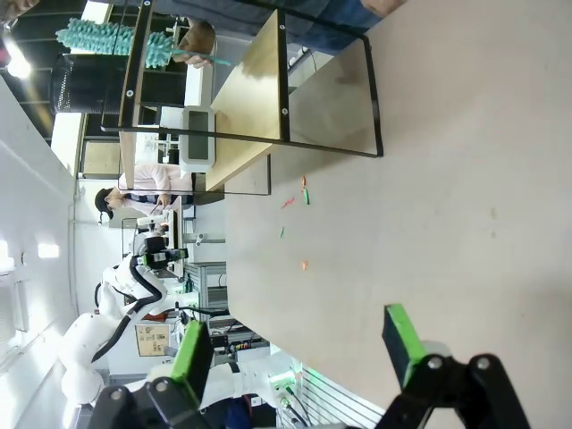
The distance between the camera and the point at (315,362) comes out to 750 mm.
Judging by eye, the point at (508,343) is 288 mm from the camera.
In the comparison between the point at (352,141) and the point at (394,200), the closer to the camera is the point at (394,200).
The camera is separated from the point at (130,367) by 4537 mm.
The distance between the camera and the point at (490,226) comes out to 325 mm.
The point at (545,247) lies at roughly 253 mm from the camera.
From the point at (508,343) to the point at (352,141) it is 454 mm.
